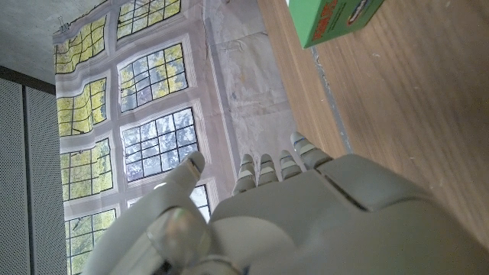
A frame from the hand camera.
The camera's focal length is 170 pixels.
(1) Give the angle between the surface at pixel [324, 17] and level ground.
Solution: 89°.
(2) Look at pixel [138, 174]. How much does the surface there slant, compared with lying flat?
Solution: 84°.
